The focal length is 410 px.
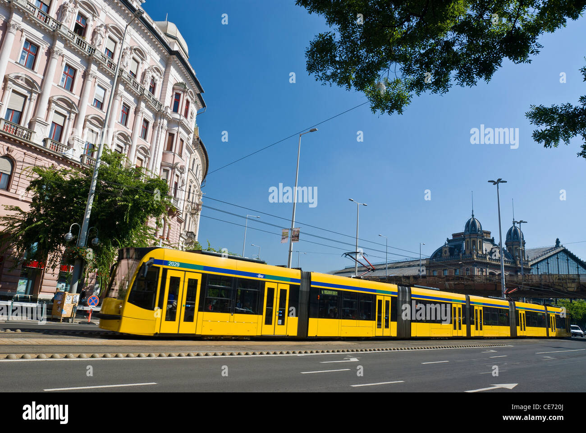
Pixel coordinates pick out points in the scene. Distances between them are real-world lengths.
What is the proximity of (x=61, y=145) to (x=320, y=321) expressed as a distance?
2089cm

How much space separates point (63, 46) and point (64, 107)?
4.05 metres

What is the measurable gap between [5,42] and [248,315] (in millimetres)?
22919

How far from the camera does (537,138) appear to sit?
7.31 m

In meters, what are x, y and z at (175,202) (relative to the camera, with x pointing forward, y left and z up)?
(39.78, 11.33, 1.32)

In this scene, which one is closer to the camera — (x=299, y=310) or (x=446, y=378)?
(x=446, y=378)

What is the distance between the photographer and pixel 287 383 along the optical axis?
26.2ft

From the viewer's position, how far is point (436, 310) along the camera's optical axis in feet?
76.4

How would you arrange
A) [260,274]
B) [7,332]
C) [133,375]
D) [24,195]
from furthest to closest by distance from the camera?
[24,195]
[260,274]
[7,332]
[133,375]

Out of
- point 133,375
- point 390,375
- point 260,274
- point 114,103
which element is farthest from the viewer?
point 114,103

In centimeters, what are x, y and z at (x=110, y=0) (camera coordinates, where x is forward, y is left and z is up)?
(3127, 1381, 1633)

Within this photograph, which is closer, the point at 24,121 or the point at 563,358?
the point at 563,358

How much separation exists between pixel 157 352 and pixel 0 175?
20.1 metres

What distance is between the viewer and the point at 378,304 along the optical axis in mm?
20078

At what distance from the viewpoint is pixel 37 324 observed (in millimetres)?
17703

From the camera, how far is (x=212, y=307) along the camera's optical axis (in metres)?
14.2

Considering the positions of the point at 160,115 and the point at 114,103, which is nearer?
the point at 114,103

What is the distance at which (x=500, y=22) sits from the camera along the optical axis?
7098mm

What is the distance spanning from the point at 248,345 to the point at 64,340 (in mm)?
5738

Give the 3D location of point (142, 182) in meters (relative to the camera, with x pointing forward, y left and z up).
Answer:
(24.67, 8.99, 2.03)

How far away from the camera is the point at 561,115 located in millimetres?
7102

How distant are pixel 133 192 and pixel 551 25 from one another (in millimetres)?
21757

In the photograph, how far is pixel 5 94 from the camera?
24.8m
